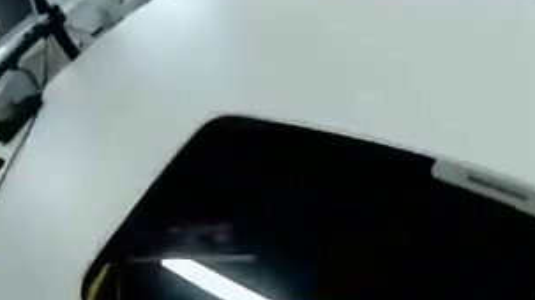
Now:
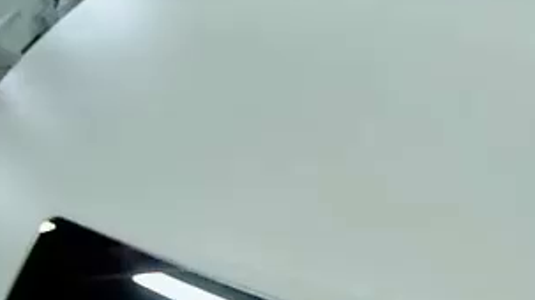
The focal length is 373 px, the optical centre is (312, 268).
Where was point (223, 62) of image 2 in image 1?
[378, 25]
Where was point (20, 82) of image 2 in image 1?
[126, 37]
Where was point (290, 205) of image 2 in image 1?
[472, 118]
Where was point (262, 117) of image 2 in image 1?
[430, 63]
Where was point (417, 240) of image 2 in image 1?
out of view
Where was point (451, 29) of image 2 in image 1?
out of view
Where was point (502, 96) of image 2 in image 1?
out of view
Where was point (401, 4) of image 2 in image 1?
[515, 7]
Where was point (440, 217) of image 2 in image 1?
out of view
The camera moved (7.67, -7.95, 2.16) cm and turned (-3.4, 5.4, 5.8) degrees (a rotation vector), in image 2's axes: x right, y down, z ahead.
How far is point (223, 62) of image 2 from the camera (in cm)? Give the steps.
Same point in image 1: (378, 25)
Lens distortion: too large to triangulate
Depth ≈ 24.2 cm
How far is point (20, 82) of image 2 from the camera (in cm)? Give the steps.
Same point in image 1: (126, 37)
Lens distortion: too large to triangulate
Depth ≈ 37.9 cm
